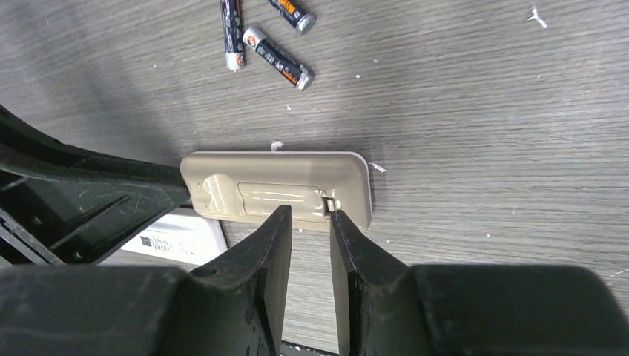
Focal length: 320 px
[INFO] end effector to the beige battery cover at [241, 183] axial (millimeters): 42
[INFO] the beige battery cover L/R of the gripper: left
